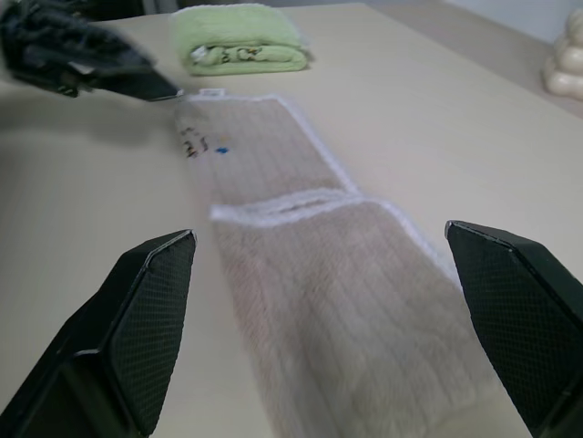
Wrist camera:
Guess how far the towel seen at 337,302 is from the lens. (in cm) 20.5 cm
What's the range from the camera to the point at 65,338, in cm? 5.8 cm
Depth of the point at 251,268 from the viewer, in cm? 22.0 cm
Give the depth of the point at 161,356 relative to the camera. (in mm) 73 mm
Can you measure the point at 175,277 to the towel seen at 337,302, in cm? 13.6 cm
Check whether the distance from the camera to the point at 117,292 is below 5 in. yes
